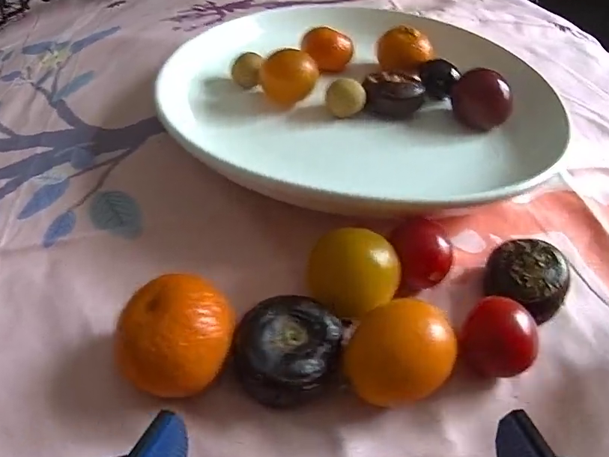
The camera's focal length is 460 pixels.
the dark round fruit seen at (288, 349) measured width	0.037 m
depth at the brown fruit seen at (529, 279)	0.180 m
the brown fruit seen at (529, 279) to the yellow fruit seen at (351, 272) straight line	0.075 m
